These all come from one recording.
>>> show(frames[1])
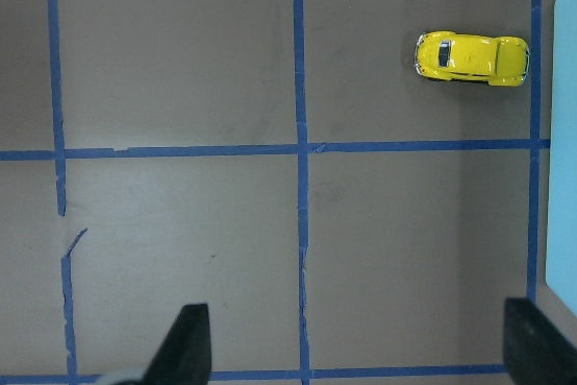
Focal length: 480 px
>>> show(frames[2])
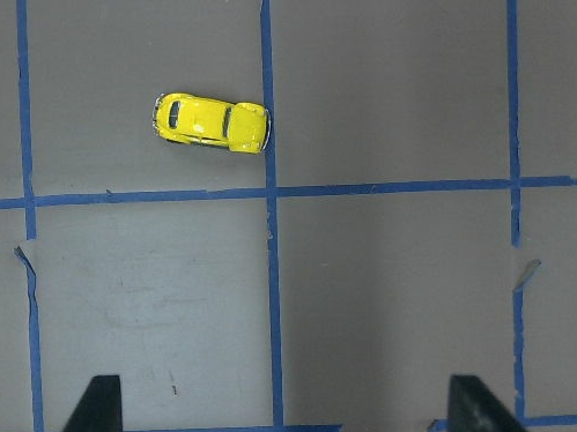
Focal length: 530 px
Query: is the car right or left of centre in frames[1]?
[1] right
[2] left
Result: 1
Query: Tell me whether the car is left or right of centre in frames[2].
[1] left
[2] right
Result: 1
